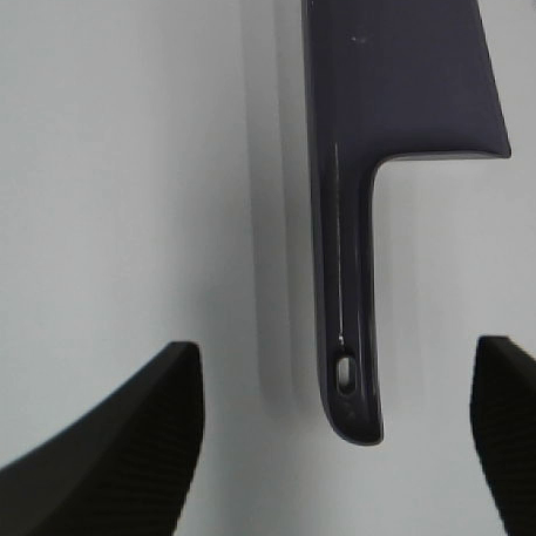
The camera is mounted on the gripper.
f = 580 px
You're trying to reach the dustpan handle at [354, 314]. Move left or right?
Answer: right
Given the gripper's current pointing direction, how far ahead of the fingertips is the dustpan handle at [354, 314]?
Answer: 17.2 cm
